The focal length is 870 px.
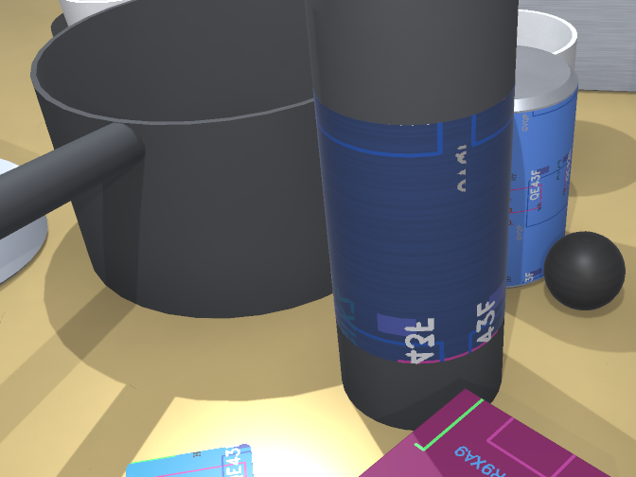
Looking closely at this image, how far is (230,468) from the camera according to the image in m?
0.371

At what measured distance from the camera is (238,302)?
0.450m

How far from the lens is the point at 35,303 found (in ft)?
1.582

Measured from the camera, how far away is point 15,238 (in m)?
0.496

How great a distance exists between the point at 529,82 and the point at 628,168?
0.171 metres

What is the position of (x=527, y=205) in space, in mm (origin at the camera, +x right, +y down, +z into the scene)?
(103, -16, 422)

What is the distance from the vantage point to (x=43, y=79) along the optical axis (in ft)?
1.546

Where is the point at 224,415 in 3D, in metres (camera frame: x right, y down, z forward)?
(-0.043, 0.081, 0.398)

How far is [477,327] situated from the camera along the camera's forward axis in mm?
354

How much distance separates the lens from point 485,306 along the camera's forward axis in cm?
35.1

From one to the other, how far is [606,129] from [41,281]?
38.1cm

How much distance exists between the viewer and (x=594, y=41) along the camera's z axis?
0.614 metres

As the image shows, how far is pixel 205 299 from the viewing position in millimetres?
450

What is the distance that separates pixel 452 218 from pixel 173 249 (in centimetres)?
16.9

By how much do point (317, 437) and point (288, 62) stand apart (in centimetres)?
28.2

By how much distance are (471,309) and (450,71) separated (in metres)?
0.105

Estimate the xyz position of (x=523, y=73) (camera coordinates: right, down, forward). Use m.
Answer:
(0.100, -0.080, 0.416)
